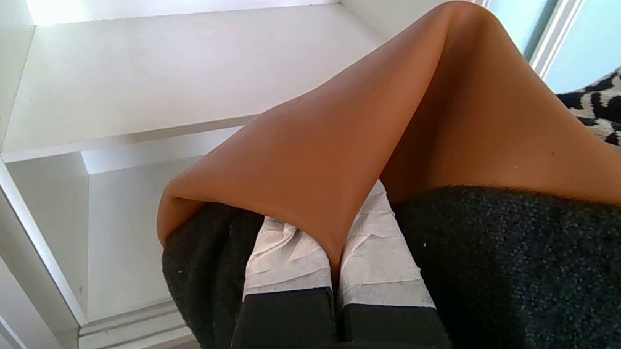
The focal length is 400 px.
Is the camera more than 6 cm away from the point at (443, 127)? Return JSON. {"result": true}
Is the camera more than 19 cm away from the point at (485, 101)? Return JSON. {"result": false}
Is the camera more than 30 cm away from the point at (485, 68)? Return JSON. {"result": false}
